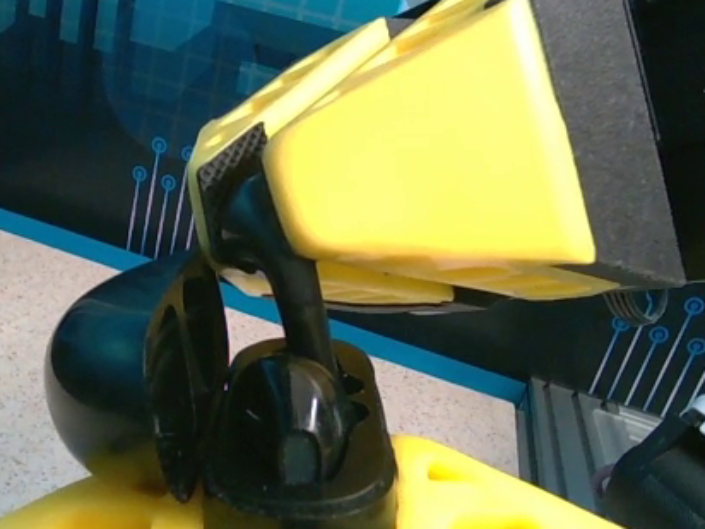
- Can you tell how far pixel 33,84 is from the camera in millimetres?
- Approximately 725 millimeters
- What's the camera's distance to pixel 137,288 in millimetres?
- Approximately 73 millimeters
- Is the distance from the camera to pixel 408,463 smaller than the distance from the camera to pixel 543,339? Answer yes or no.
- Yes
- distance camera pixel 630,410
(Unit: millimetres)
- Approximately 715 millimeters
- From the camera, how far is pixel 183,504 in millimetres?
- Approximately 68 millimeters
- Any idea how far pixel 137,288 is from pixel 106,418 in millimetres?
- Approximately 16 millimeters
